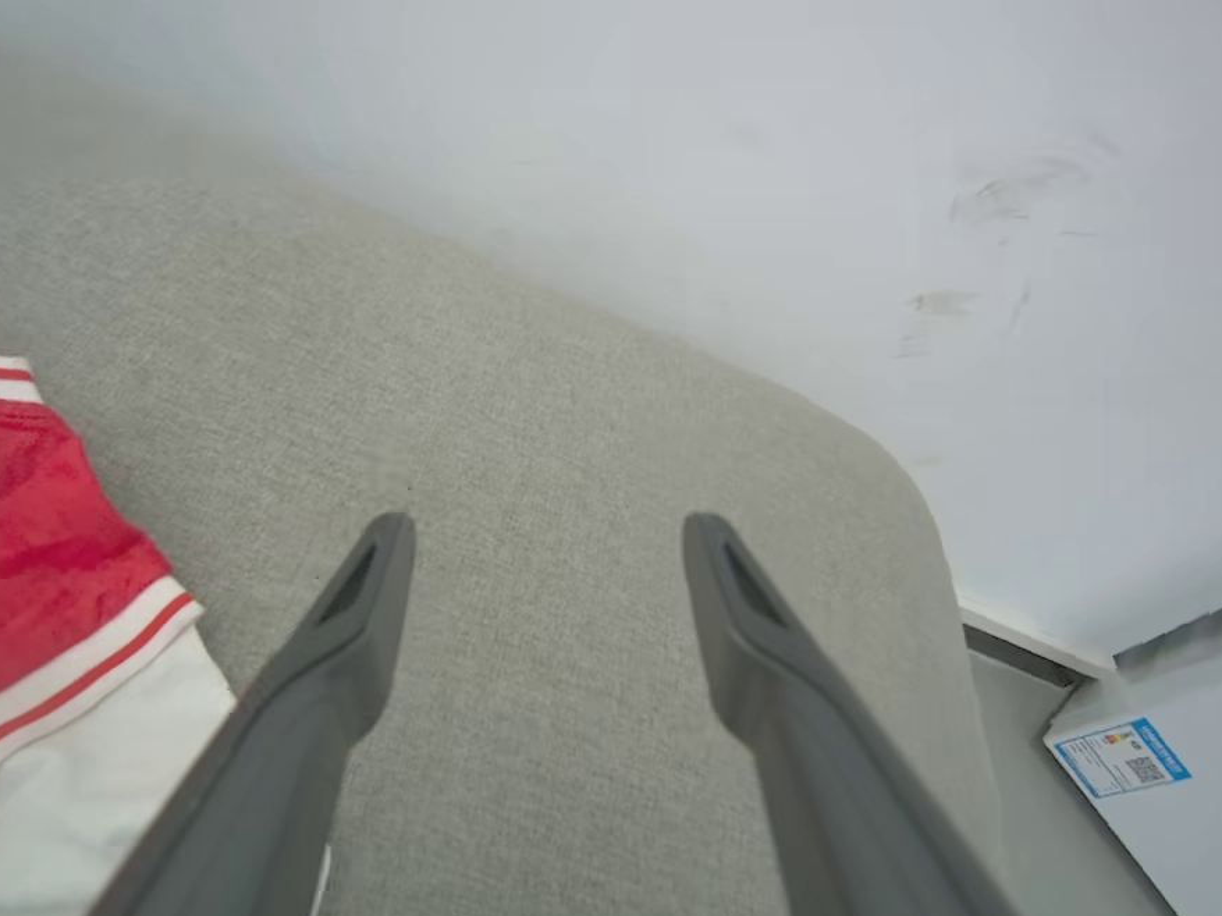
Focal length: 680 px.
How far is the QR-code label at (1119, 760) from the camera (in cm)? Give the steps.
Physical size: about 11.0 cm
Edge pixels: (1072, 774), (1170, 747)
Size in pixels = sqrt((1170 - 1072)^2 + (774 - 747)^2) = 102 px
Depth = focal length * physical size / size in pixels = 680 * 11.0 / 102 = 73.3 cm
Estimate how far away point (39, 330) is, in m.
0.261
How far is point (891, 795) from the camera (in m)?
0.065
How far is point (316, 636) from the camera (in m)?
0.084
